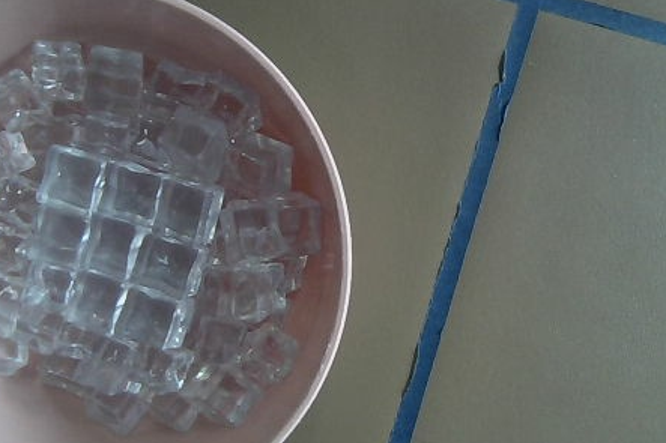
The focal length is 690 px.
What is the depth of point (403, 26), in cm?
33.8
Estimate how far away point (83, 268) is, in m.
0.294
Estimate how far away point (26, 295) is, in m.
0.298
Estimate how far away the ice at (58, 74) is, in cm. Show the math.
Real span ≈ 2.4 cm
Edges: (58, 41), (58, 99)
Span in the image = 99 - 41 = 58 px
Distance from the camera = focal length * real span / span in the image = 690 * 2.4 / 58 = 28.6 cm
